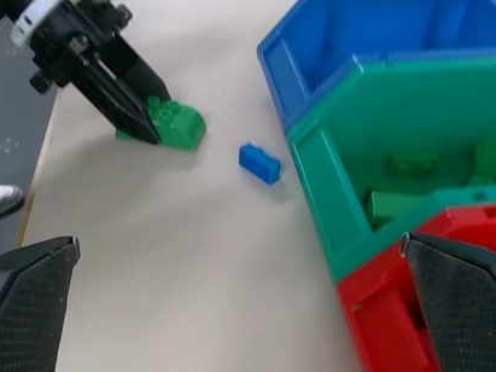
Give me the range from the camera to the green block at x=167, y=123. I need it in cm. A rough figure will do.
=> 34 centimetres.
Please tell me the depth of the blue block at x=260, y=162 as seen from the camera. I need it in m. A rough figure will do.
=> 0.32 metres.
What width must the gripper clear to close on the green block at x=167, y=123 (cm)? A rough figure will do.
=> 4 centimetres.
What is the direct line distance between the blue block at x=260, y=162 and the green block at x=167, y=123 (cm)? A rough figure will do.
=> 8 centimetres.
